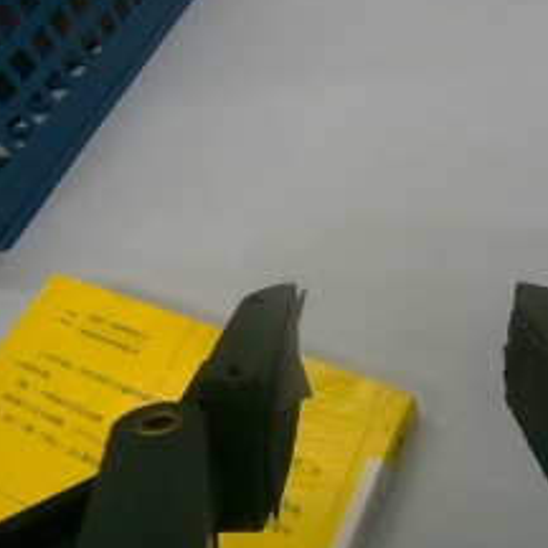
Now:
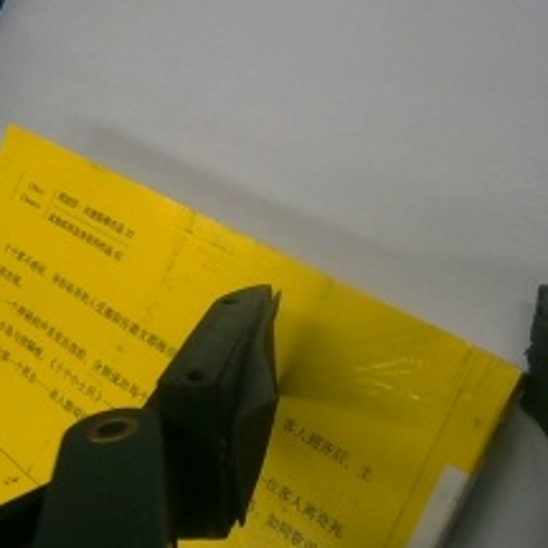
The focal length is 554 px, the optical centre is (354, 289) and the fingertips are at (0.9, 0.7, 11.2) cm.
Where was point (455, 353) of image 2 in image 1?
[371, 388]
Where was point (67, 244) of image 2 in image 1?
[93, 347]
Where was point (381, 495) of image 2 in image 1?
[327, 481]
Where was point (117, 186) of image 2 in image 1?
[138, 308]
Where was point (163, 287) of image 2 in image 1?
[170, 369]
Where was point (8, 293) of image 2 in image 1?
[38, 384]
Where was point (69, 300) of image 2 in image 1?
[92, 384]
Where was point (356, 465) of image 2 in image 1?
[310, 462]
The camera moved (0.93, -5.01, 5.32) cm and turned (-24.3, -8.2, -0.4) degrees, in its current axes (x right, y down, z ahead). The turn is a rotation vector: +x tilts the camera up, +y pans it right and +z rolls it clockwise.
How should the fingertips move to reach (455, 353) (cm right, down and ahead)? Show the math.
In image 1: (371, 388)
Lens distortion: small
Without the rotation = (371, 388) rotated by (24.3, 8.2, 0.4) degrees = (454, 149)
Shift in y = 149 − 353 = -204 px
Pixels from centre = 149 − 289 = -140 px
Depth = (focal length × move down − pixels from centre × move ahead) / shift = (554 × (-5.01) − (-140) × 5.32) / (-204) = (-2775.54 − (-744.8)) / (-204) = -2030.74 / (-204) = 10.0 cm
Right of the camera = (x − centre x) × depth / focal length = (455 − 354) × 10.0 / 554 = 1.8 cm
Down from the camera = (y − centre y) × depth / focal length = (353 − 289) × 10.0 / 554 = 1.2 cm
From the fingertips = (right, down, depth) − fingertips = (1.8, 1.2, 10.0) − (0.9, 0.7, 11.2) = (0.9, 0.5, -1.2) cm
Between the fingers? yes
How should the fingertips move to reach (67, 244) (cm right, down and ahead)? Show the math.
In image 1: (93, 347)
Lens distortion: small
Without the rotation = (93, 347) rotated by (24.3, 8.2, 0.4) degrees = (176, 107)
Shift in y = 107 − 244 = -137 px
Pixels from centre = 107 − 289 = -182 px
Depth = (focal length × move down − pixels from centre × move ahead) / shift = (554 × (-5.01) − (-182) × 5.32) / (-137) = (-2775.54 − (-968.24)) / (-137) = -1807.3 / (-137) = 13.2 cm
Right of the camera = (x − centre x) × depth / focal length = (67 − 354) × 13.2 / 554 = -6.8 cm
Down from the camera = (y − centre y) × depth / focal length = (244 − 289) × 13.2 / 554 = -1.1 cm
From the fingertips = (right, down, depth) − fingertips = (-6.8, -1.1, 13.2) − (0.9, 0.7, 11.2) = (-7.7, -1.8, 2.0) cm
Between the fingers? no
